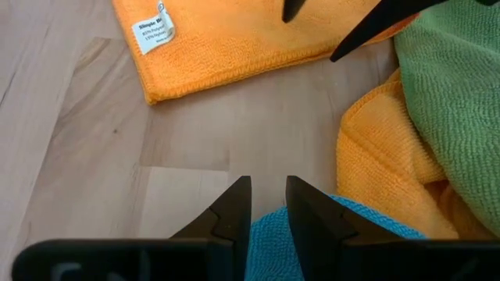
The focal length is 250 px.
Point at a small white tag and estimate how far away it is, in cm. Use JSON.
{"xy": [153, 30], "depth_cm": 15.2}
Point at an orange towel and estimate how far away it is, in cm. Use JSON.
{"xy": [233, 42], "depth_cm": 15.9}
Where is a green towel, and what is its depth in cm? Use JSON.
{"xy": [448, 43], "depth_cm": 15.6}
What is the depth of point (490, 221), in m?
0.102
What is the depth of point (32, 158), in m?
0.125
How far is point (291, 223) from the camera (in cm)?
9.8
